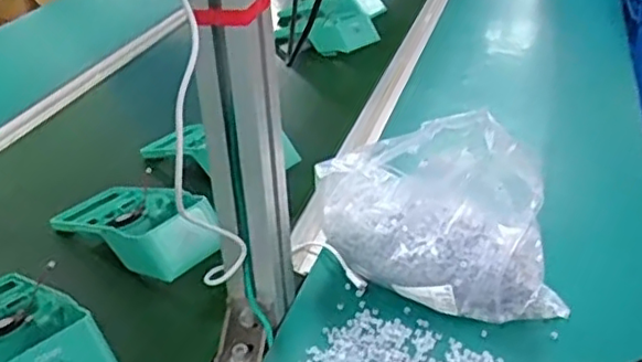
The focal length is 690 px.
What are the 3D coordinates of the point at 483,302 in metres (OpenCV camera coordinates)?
(0.130, 0.097, 0.547)

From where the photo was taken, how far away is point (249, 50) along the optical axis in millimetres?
428

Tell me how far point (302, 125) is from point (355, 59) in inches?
5.06

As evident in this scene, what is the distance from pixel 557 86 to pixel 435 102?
22.8 centimetres

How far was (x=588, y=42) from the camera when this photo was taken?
3.729ft

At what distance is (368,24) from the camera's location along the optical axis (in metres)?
1.062

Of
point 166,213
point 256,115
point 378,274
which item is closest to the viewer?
point 256,115

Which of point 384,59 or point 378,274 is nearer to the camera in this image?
point 378,274

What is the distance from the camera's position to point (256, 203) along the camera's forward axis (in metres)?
0.478

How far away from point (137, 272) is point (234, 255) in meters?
0.136

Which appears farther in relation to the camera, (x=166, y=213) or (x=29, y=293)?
(x=166, y=213)

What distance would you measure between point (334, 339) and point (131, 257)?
0.655 feet

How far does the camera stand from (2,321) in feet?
1.800

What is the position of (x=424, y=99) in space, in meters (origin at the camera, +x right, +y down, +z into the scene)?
(0.151, -0.119, 1.005)

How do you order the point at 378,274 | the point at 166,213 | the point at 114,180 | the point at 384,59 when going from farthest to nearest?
1. the point at 384,59
2. the point at 114,180
3. the point at 166,213
4. the point at 378,274

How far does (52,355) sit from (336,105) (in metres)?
0.621

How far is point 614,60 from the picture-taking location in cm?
110.9

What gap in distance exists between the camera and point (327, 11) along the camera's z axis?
1149mm

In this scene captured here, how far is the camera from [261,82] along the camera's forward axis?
44.4cm

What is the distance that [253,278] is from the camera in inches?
20.36

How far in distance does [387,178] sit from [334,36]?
1.729ft

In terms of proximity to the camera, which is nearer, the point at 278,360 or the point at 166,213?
the point at 278,360

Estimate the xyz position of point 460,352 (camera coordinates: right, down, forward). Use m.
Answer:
(0.105, 0.129, 0.518)
